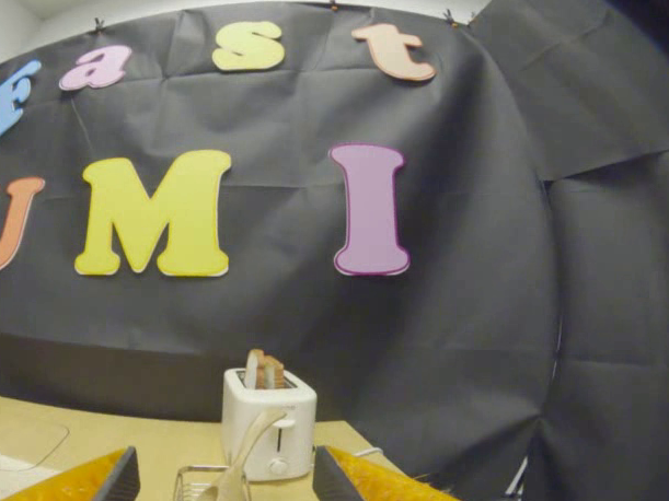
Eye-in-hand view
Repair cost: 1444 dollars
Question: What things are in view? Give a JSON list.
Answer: ["toaster", "bread", "spoon", "wire rack", "table", "letters", "black backdrop", "gripper fingers"]

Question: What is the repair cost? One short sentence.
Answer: The repair cost is 1444 dollars.

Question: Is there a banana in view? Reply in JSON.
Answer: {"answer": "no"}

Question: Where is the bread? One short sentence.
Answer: The bread is in the white toaster.

Question: the depth at the wooden spoon at (240, 464)?
Answer: approx. 291 millimetres

